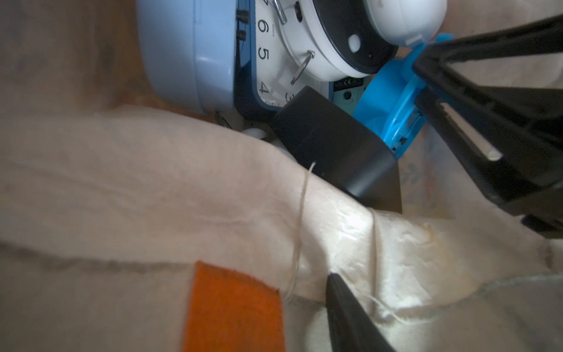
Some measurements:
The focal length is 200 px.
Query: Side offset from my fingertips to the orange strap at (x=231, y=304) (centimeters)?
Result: 1.9 centimeters to the left.
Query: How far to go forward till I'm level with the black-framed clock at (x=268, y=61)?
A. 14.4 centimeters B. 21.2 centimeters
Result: A.
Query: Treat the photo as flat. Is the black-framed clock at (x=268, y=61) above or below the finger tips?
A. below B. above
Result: B.
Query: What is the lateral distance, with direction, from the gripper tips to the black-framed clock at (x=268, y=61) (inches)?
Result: 0.6 inches to the left.
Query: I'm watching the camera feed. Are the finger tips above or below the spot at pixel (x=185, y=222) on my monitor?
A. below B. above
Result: A.
